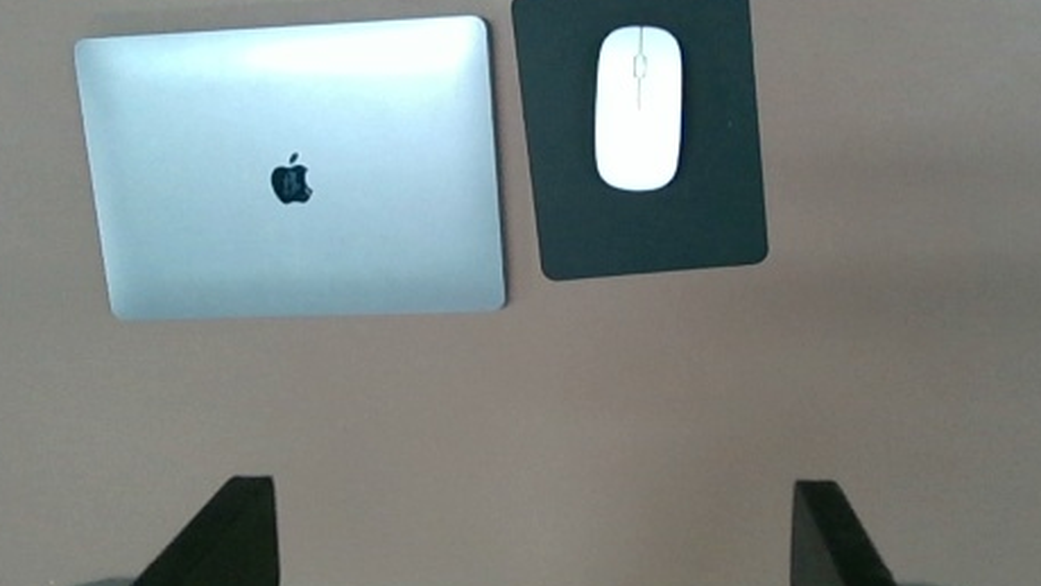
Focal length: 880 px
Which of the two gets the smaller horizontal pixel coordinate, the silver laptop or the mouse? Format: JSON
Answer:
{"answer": "the silver laptop"}
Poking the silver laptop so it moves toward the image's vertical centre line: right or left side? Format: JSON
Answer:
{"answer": "left"}
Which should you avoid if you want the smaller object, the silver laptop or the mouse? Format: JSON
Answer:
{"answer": "the silver laptop"}
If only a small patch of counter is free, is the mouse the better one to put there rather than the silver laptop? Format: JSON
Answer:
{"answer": "yes"}
